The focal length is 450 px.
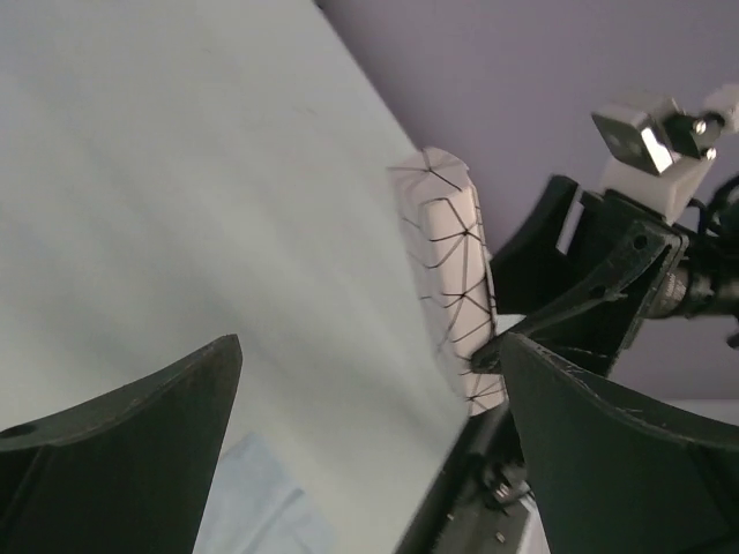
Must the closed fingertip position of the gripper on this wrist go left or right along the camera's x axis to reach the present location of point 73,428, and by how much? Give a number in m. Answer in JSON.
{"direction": "left", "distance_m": 0.048}

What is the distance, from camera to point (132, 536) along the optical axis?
0.273 ft

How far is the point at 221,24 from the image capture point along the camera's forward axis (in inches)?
22.84

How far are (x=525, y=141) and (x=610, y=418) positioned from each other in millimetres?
741

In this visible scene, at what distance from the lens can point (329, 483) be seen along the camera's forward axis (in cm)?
44.9

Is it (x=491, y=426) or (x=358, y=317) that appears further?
(x=491, y=426)

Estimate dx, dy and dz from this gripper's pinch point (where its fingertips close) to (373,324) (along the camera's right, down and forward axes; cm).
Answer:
(0.2, 3.8, 41.6)

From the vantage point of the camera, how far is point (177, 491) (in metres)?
0.10

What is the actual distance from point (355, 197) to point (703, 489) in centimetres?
59.2

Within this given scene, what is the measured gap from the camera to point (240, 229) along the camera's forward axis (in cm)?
49.0

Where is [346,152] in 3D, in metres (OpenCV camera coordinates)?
(-0.038, -0.185, 0.652)

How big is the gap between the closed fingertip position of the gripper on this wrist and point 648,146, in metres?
0.20

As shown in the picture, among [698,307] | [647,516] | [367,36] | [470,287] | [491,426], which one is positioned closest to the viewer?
[647,516]

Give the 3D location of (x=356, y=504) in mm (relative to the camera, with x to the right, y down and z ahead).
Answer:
(-18, 230, 460)

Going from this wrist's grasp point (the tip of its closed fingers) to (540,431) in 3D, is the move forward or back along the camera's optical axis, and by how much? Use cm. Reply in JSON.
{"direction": "back", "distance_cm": 3.6}

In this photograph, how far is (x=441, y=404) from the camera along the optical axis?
23.26 inches

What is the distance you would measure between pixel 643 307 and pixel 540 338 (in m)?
0.06

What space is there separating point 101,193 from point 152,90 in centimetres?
14.5

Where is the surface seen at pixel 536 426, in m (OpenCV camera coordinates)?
(0.042, 0.038, 0.117)

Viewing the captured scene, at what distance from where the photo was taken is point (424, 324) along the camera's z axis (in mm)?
625

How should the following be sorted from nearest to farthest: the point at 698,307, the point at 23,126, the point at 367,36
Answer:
the point at 698,307
the point at 23,126
the point at 367,36

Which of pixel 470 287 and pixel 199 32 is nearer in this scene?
pixel 470 287

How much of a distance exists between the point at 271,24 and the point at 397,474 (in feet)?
2.06

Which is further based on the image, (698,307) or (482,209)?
(482,209)

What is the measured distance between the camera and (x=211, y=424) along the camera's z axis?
0.403 feet

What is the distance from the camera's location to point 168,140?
1.546 ft

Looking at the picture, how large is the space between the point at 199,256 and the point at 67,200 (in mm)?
119
